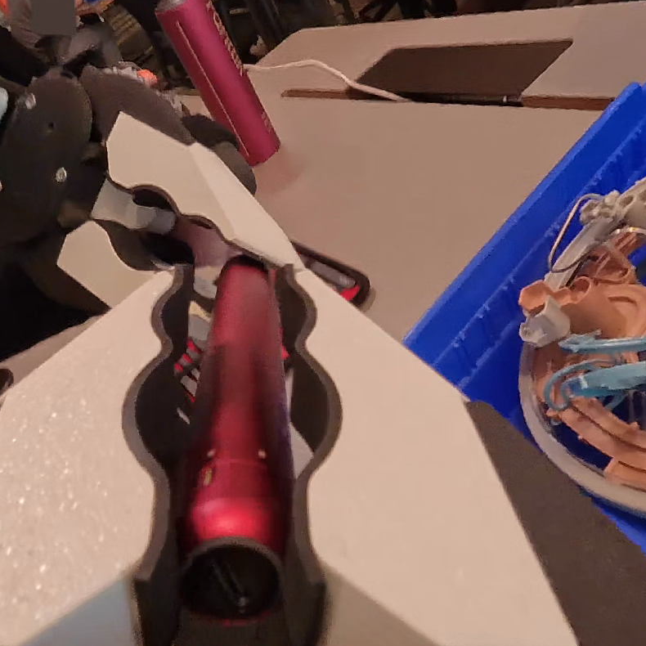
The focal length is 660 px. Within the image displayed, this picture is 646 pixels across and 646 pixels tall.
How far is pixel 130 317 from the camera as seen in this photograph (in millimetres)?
109

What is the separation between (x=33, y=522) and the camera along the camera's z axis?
0.07 metres

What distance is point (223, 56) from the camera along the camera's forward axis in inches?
28.67

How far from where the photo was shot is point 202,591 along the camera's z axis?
0.10 metres

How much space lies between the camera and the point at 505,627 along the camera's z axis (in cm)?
6.8

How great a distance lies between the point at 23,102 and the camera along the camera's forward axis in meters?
0.28
